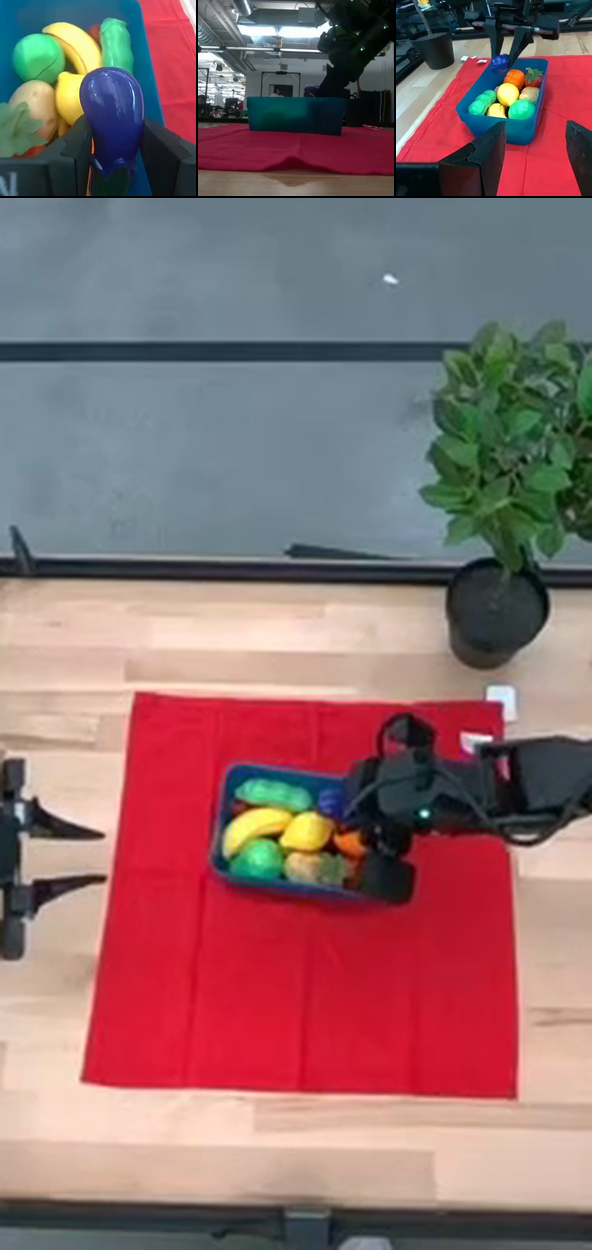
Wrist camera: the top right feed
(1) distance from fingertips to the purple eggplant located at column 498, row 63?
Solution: 233 millimetres.
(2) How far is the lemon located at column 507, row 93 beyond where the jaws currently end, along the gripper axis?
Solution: 216 millimetres.
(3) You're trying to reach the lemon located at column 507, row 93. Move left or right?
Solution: Left.
